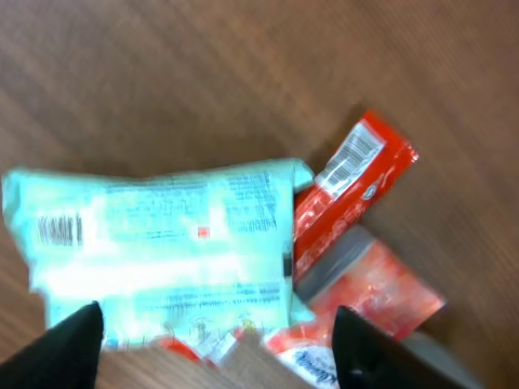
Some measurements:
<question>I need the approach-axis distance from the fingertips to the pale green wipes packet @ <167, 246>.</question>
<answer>around 4.2 cm</answer>
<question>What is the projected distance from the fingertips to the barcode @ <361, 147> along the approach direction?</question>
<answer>around 7.8 cm</answer>
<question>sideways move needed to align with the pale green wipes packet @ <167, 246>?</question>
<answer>1.9 cm to the left</answer>
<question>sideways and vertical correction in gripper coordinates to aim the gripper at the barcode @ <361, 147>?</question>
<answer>6.3 cm to the right, 2.6 cm up</answer>
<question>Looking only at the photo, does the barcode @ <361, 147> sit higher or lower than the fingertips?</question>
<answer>higher</answer>
